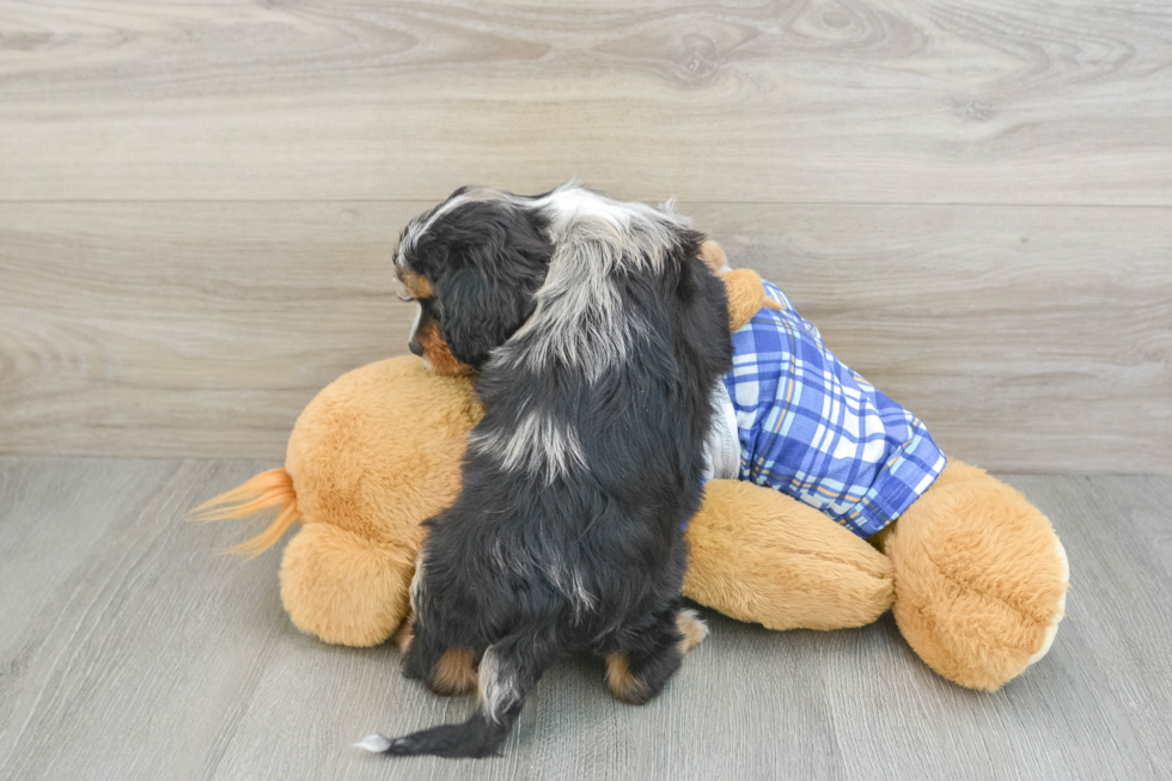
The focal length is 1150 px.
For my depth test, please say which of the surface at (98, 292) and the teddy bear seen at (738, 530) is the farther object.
The surface at (98, 292).
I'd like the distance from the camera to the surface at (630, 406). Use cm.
62.6 cm.
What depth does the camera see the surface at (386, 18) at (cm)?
78.8 cm.
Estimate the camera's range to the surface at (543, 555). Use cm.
62.6 cm.
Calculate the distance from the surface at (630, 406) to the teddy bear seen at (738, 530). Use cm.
14.0 cm.
